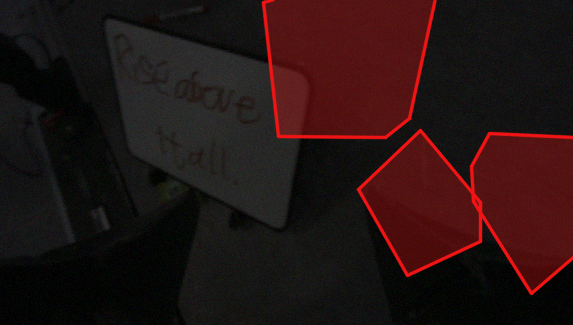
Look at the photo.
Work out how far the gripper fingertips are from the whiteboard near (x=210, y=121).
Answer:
The distance separating the whiteboard near (x=210, y=121) from the fingertips is 8.9 inches.
